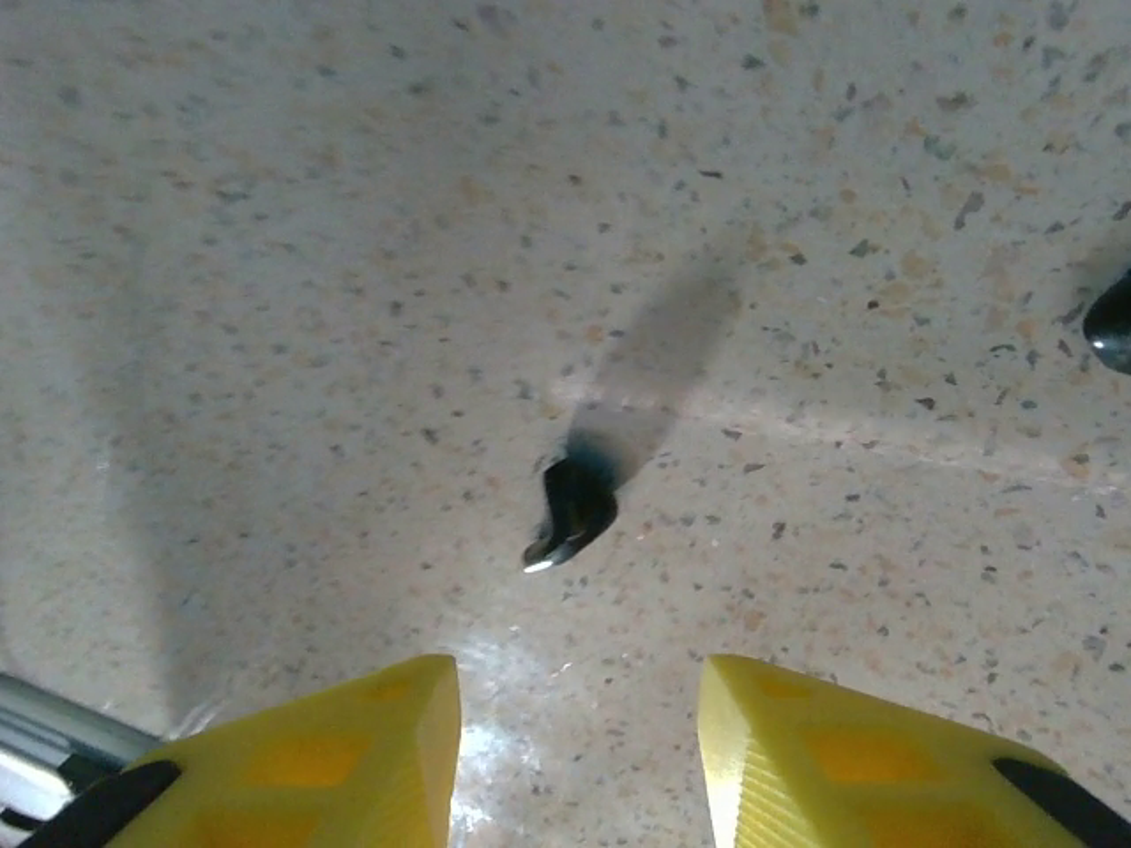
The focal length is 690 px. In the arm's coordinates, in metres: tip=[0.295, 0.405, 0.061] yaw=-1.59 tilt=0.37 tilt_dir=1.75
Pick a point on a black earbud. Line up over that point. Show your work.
Black earbud: pixel (575, 509)
Where the gripper would land: (668, 488)
Error right in the picture ≈ -0.016 m
Error up in the picture ≈ -0.002 m
Picture right, in the arm's axes = (cos(yaw), sin(yaw)) = (cos(-1.59), sin(-1.59)) = (-0.019, -1.000)
Picture up, in the arm's axes = (-sin(yaw), cos(yaw)) = (1.000, -0.019)
Move = error right × picture right + error up × picture up = -0.016 × (-0.019, -1.000) + (-0.002) × (1.000, -0.019) = (-0.002, 0.016) m
Target = tip + move = (0.295, 0.405) + (-0.002, 0.016) = (0.293, 0.421) m
Length of the move = √((-0.002)² + 0.016²) = 0.016 m
Lined up to begin with (within 0.02 m)? 0.016 < 0.02, so yes
